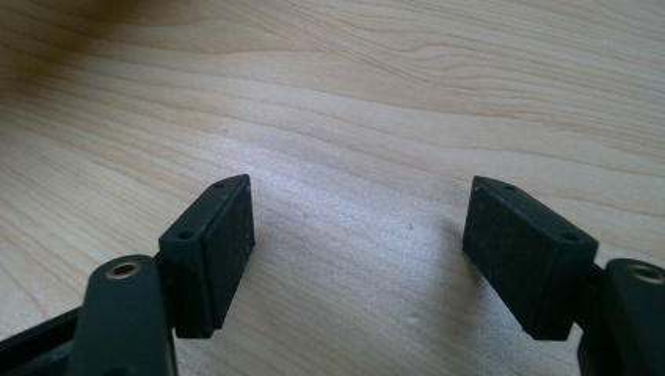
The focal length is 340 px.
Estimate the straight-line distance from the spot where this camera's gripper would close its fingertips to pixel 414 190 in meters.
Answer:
0.020

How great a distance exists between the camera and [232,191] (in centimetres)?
7.7

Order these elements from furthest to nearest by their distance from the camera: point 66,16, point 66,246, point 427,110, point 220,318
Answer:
point 66,16, point 427,110, point 66,246, point 220,318

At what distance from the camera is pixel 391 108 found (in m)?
0.131

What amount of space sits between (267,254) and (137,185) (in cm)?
5.2

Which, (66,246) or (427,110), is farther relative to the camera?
(427,110)

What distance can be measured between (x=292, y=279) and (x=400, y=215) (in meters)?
0.040

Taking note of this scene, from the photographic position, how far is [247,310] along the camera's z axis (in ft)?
0.317

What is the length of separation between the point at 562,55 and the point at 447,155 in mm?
78

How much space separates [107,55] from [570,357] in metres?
0.195

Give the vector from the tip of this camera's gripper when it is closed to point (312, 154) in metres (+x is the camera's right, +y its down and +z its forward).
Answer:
(-0.016, -0.018, 0.008)

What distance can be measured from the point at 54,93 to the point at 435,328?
163 millimetres

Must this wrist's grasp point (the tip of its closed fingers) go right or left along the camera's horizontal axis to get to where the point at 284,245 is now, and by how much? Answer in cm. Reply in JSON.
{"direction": "left", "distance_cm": 2.3}

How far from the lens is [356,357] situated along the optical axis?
3.59 inches

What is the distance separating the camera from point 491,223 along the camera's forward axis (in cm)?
8.0

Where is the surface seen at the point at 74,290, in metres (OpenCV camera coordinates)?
(-0.075, 0.030, 0.098)

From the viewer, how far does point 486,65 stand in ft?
0.467

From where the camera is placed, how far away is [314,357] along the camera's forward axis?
91 mm

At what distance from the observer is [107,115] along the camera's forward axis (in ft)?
0.422

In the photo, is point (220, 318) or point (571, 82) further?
point (571, 82)

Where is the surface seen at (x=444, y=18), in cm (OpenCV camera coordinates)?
(5.2, -7.9, 15.7)

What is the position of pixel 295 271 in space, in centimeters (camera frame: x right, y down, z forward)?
(-1.1, 2.5, 10.2)

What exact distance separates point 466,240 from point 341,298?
1.63 inches

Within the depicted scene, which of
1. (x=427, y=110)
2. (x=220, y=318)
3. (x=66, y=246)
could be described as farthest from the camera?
(x=427, y=110)

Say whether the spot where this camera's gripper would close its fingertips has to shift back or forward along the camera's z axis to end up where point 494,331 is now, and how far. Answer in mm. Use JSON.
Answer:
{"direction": "back", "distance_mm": 18}

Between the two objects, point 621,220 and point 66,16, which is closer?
point 621,220

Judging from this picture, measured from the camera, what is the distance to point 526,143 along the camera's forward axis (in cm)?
12.4
